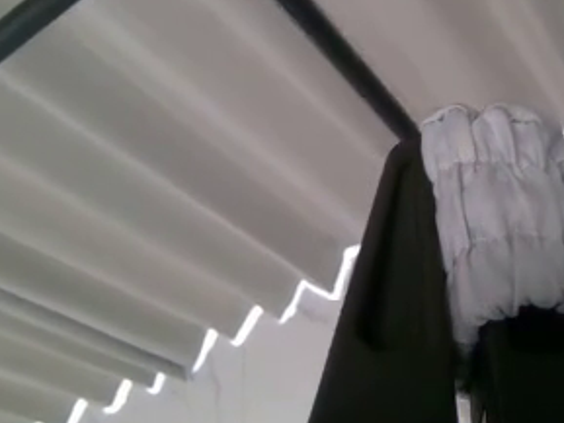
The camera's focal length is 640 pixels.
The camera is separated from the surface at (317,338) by 167cm.
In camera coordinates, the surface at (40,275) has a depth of 165cm.
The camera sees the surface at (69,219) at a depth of 150cm.
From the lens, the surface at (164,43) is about 119cm away.
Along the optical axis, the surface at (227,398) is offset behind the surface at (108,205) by 31cm.
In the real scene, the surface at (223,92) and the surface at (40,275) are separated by 71cm, point to point.
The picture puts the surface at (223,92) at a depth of 128cm.
